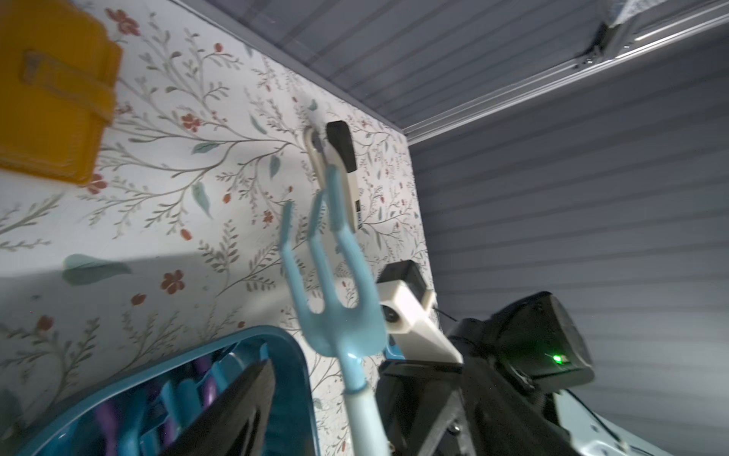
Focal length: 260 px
I need to center on the yellow wallet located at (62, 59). Shift left or right?
Left
depth from camera for the yellow wallet
(in millimetres)
152 mm
What vertical jog, in the end effector's frame, puts the fingertips in line with the yellow wallet in millimetres?
Up 103 mm
